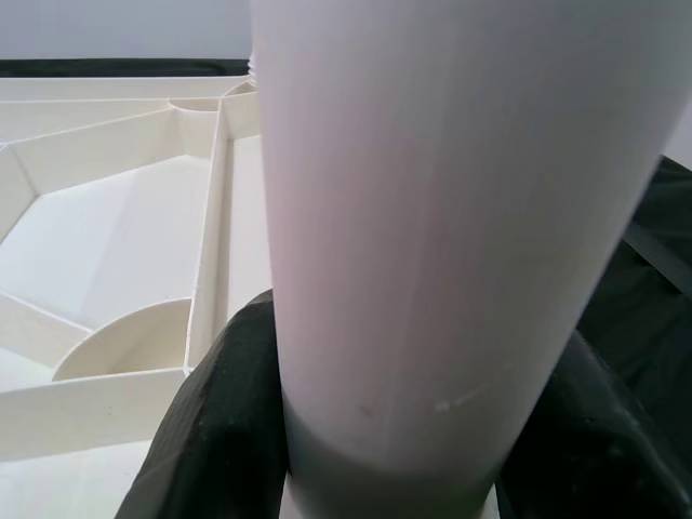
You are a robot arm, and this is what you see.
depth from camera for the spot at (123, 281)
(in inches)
7.7
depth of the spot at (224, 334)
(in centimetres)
6.7
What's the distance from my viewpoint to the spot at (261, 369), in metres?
0.061
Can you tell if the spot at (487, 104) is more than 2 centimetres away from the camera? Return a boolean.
True
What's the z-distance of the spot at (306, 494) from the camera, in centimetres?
6.6
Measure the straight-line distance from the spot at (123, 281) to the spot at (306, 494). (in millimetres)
161
